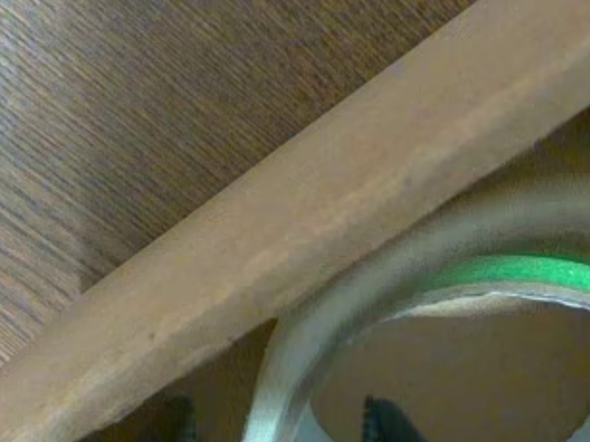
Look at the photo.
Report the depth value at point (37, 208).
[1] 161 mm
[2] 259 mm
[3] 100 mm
[1] 161 mm
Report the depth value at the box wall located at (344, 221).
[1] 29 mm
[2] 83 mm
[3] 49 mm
[3] 49 mm
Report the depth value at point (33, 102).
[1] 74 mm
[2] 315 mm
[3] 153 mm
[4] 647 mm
[3] 153 mm
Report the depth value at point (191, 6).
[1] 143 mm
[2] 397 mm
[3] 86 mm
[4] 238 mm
[1] 143 mm
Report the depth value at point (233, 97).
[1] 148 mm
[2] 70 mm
[1] 148 mm
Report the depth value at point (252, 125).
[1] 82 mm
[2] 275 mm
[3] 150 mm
[3] 150 mm
